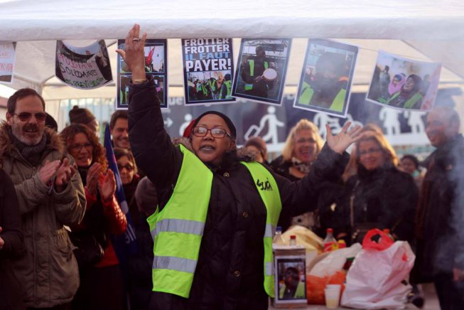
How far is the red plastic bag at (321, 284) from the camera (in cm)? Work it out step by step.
Edges: (306, 287), (344, 287)
Real size ≈ 28.2 cm
Size in the image = 344 - 306 = 38 px
Focal length ≈ 690 px
Depth = focal length × real size / size in the image = 690 × 28.2 / 38 = 512.1 cm
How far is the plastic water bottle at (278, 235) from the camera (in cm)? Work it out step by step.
Edges: (278, 226), (278, 245)
Real size ≈ 14.4 cm
Size in the image = 245 - 226 = 19 px
Depth = focal length × real size / size in the image = 690 × 14.4 / 19 = 522.9 cm
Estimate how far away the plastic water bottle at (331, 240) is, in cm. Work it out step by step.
Edges: (330, 227), (330, 251)
Real size ≈ 19.2 cm
Size in the image = 251 - 227 = 24 px
Depth = focal length × real size / size in the image = 690 × 19.2 / 24 = 552.0 cm
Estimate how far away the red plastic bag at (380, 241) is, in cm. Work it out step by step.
Edges: (362, 240), (394, 240)
Real size ≈ 24.1 cm
Size in the image = 394 - 362 = 32 px
Depth = focal length × real size / size in the image = 690 × 24.1 / 32 = 519.7 cm
